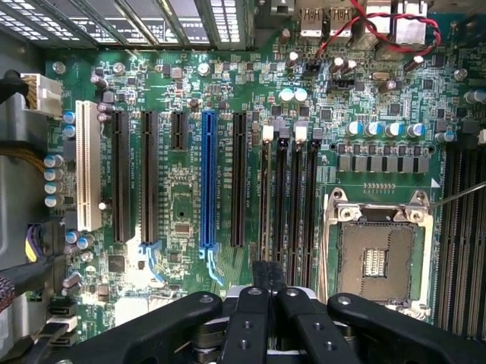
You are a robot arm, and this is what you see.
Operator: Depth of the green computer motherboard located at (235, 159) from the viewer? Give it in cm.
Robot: 20.0 cm
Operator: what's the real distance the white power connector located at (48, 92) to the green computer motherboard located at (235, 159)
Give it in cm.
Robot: 12.5 cm
